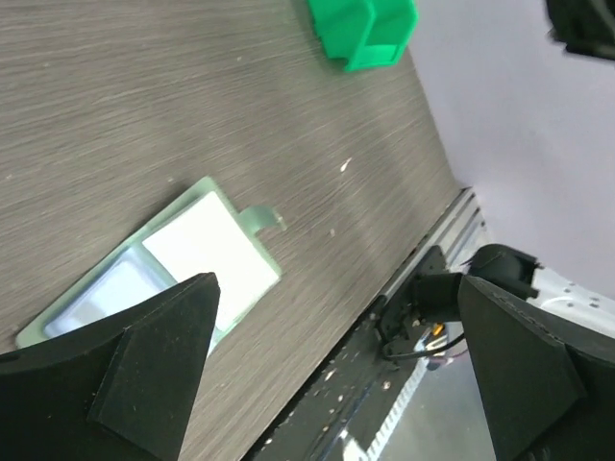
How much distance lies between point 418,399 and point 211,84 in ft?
1.422

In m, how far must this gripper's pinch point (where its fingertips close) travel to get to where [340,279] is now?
0.302

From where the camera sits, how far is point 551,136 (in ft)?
2.072

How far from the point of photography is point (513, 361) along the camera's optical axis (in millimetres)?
98

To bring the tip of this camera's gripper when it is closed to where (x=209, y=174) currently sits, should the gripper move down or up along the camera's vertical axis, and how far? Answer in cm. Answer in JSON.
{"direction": "up", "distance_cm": 6.5}

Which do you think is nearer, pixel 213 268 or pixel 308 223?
pixel 213 268

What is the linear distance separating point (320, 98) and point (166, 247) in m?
0.264

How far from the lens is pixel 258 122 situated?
0.400 metres

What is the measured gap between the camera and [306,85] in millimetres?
459

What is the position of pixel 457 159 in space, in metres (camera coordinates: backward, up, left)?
(-0.734, 0.129, -0.274)

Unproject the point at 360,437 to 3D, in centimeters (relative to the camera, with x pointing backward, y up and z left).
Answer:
(-42.5, -21.5, -5.6)

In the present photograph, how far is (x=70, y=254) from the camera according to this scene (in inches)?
10.55

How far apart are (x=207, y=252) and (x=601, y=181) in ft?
2.065

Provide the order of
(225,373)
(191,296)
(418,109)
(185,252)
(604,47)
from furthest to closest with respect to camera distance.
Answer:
(418,109), (225,373), (185,252), (604,47), (191,296)

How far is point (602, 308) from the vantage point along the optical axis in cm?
40.8

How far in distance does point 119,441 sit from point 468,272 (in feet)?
1.455

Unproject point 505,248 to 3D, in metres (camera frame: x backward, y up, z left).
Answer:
(-0.470, -0.021, -0.234)

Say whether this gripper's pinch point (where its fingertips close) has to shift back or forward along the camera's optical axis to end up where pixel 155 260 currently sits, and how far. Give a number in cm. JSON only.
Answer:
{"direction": "forward", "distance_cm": 14.7}

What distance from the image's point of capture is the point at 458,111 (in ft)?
2.280

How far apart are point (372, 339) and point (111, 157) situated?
0.322m

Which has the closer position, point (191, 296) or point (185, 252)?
point (191, 296)

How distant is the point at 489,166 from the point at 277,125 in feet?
1.510

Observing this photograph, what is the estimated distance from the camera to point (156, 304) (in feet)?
0.370

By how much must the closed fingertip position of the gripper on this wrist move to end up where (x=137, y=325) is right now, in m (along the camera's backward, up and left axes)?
(0.051, -0.003, 0.049)

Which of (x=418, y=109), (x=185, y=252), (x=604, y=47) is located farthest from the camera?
(x=418, y=109)

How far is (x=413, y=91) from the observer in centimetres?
64.9

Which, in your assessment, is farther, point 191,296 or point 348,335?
point 348,335
